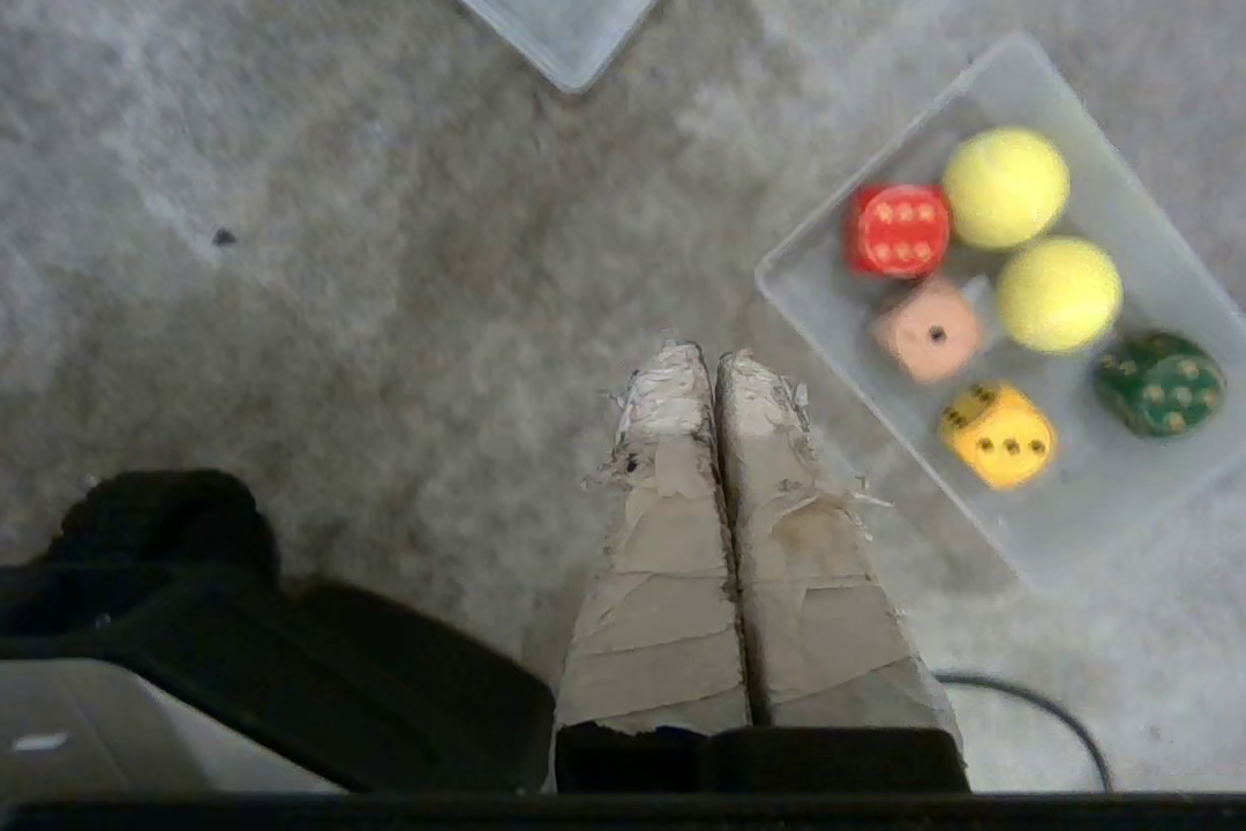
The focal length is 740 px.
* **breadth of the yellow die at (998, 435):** 0.065 meters.
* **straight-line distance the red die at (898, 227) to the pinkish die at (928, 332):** 0.061 meters.
